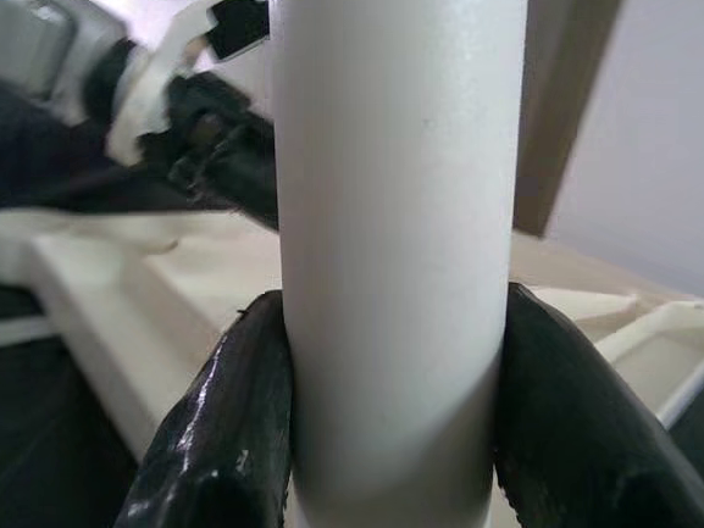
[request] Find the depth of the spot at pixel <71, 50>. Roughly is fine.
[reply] 24 centimeters
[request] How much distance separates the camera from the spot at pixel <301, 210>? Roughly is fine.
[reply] 7 centimeters
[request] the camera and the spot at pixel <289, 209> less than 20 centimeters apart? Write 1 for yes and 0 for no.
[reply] 1
